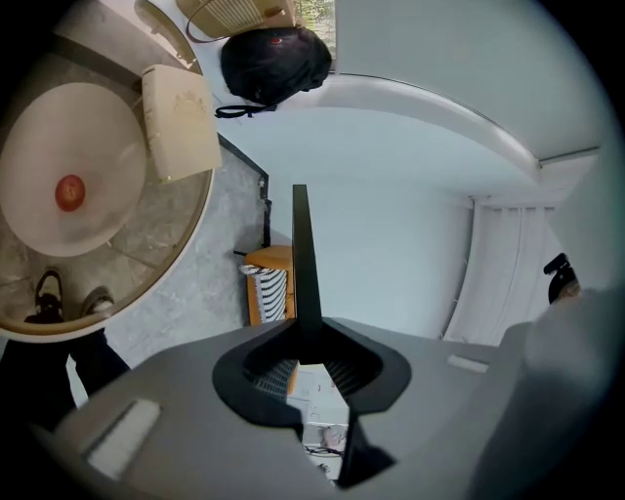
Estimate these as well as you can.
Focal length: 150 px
**Give me the depth of pixel [433, 291].**
1.52 metres

**Say which is more distant from the camera: pixel [324, 270] or the table @ [194, 220].**
pixel [324, 270]

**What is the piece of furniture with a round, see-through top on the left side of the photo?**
It is a round glass-topped table.

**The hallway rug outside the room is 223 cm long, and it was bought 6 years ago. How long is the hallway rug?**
223 cm

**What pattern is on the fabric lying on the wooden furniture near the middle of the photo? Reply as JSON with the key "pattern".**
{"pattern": "stripes"}

**What distance separates pixel [260, 280] from the camera?**
1.03 metres

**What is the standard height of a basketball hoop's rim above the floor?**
10 feet (about 3.05 m)

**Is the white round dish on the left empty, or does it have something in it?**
It has something in it

